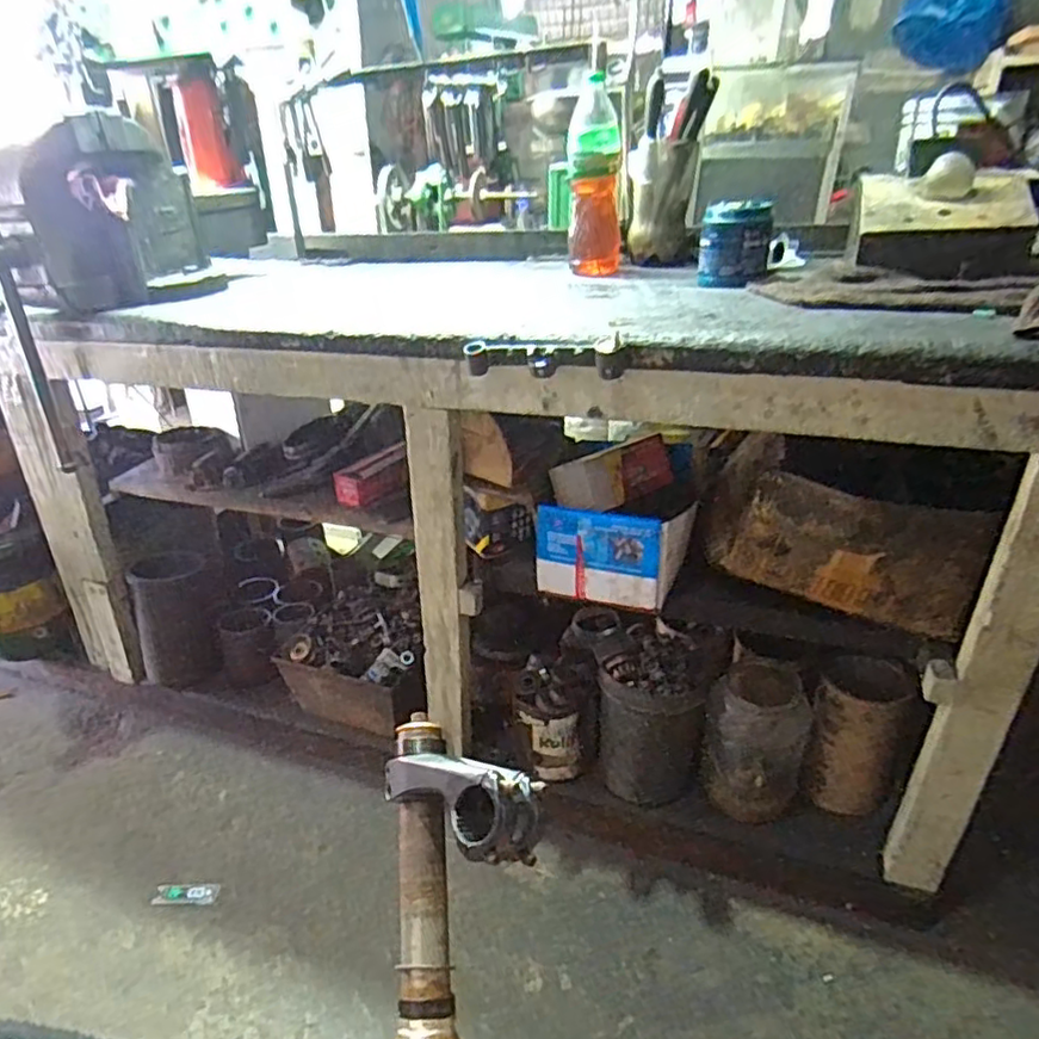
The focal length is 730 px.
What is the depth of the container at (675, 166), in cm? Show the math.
Edge pixels: (700, 67), (663, 264)
True size ≈ 32.3 cm
Size in pixels = sqrt((700 - 663)^2 + (264 - 67)^2) = 200 px
Distance = focal length * true size / size in pixels = 730 * 32.3 / 200 = 117.9 cm
